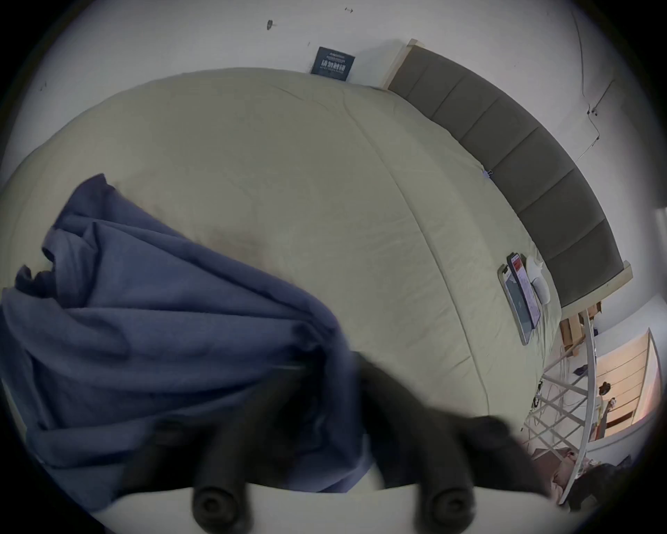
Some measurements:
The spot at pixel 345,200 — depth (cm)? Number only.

18.6

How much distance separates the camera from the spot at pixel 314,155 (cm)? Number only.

20.3

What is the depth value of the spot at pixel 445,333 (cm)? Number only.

16.2

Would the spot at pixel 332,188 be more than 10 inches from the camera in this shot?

no

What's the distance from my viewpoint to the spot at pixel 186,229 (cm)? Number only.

11.8

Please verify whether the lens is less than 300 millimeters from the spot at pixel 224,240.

yes

